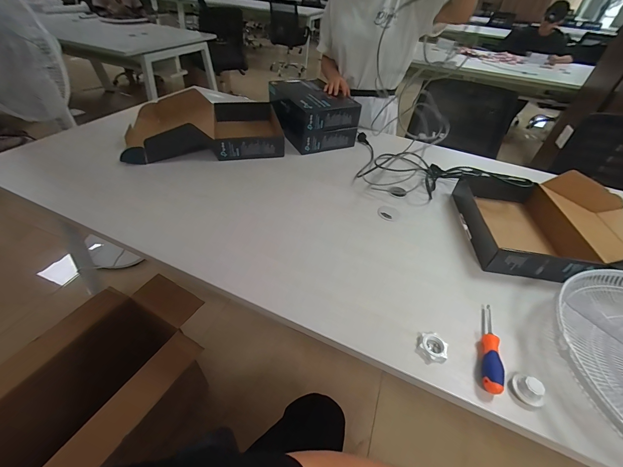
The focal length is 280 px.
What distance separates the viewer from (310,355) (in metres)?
1.325

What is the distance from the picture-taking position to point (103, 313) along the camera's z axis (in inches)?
32.83

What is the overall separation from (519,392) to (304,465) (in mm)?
406

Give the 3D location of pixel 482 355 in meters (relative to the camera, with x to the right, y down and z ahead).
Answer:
(0.318, 0.228, 0.523)

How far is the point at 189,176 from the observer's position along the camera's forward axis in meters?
1.128

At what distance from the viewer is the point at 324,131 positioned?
1045 mm

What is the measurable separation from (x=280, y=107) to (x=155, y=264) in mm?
1192

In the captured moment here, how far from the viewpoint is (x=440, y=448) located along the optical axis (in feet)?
3.559

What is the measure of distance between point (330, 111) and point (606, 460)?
1.040m

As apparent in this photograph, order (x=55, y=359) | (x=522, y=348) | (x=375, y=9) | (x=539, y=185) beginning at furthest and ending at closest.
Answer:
1. (x=375, y=9)
2. (x=539, y=185)
3. (x=55, y=359)
4. (x=522, y=348)

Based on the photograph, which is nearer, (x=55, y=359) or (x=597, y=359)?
(x=597, y=359)

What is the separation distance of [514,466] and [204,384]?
122.1 cm

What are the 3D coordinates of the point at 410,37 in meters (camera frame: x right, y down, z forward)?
(0.369, -0.734, 1.048)

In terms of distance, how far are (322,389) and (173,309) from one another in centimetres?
76.3

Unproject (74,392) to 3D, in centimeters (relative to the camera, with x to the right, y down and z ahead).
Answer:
(-65.7, 44.2, 77.8)

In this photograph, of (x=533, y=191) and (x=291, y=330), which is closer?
(x=533, y=191)

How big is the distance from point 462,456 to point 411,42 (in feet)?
5.208

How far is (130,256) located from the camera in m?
1.435

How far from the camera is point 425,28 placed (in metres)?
1.017

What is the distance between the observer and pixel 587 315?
0.595 meters

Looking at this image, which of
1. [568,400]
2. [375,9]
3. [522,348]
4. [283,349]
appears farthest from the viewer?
[283,349]

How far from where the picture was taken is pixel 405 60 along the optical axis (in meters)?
1.112

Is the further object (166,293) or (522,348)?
(166,293)
